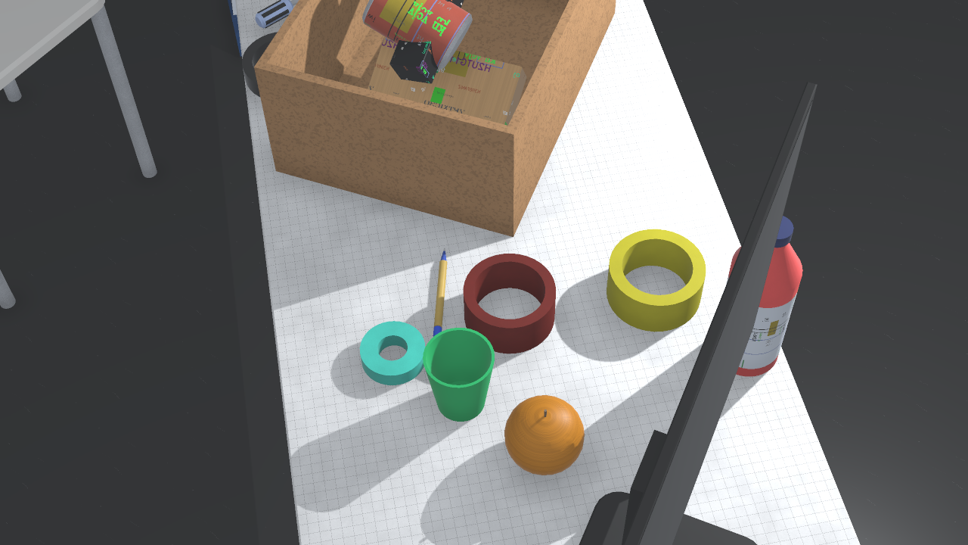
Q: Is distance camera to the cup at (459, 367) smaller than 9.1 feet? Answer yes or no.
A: yes
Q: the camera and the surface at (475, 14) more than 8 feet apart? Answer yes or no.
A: no
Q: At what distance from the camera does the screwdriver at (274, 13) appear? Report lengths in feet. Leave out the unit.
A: 5.6
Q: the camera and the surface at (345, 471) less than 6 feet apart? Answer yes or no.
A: yes
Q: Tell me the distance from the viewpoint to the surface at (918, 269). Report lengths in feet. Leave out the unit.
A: 8.0
